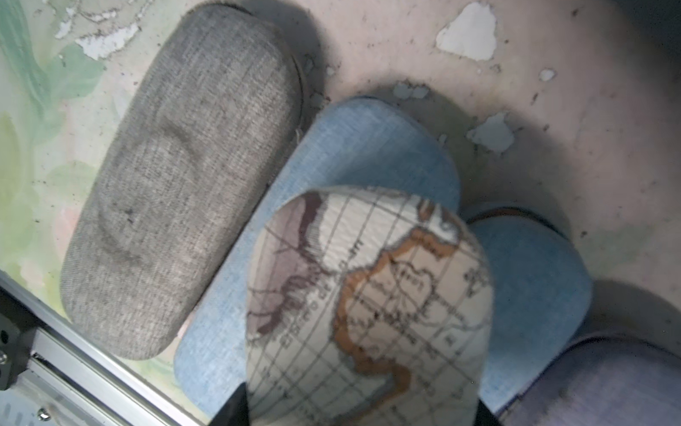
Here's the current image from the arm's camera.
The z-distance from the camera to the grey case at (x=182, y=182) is 10.9 cm.
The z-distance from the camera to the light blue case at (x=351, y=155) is 9.4 cm.
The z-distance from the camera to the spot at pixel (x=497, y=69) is 11.0 cm.
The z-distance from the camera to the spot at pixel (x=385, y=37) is 11.4 cm.
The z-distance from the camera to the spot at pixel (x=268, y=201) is 10.6 cm.
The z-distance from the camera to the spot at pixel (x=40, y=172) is 16.3 cm.
